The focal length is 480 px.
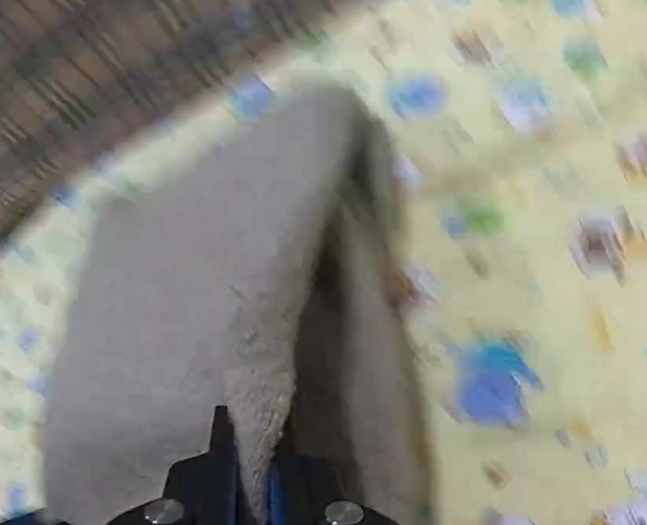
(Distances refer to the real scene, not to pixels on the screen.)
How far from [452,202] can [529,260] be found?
0.157ft

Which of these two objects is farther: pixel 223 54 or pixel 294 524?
pixel 223 54

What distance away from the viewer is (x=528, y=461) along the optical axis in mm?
135

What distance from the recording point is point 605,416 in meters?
0.129

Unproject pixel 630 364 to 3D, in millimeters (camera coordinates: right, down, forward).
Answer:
(102, 31, 132)

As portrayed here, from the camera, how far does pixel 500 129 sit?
8.31 inches

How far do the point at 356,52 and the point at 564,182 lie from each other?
0.606ft

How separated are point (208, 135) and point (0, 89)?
236mm

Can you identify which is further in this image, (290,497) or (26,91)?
(26,91)

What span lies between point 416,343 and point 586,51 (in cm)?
17.4

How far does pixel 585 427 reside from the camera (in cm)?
13.1

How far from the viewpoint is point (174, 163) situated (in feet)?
1.255

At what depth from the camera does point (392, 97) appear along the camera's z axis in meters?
0.264

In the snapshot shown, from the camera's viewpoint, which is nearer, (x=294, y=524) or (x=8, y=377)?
(x=294, y=524)

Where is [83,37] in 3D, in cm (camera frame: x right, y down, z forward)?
(-20.4, -20.5, 35.6)

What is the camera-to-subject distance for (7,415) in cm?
34.9

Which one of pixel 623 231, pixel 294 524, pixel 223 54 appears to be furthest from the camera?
pixel 223 54

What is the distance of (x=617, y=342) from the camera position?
0.139m

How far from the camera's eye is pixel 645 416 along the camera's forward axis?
12.0 centimetres

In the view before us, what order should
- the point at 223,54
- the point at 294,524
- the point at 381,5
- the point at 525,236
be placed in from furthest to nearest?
the point at 223,54 → the point at 381,5 → the point at 525,236 → the point at 294,524

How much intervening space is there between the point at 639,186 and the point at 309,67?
0.821 ft

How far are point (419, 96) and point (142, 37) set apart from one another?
255mm

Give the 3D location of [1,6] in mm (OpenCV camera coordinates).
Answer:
(-275, -239, 315)
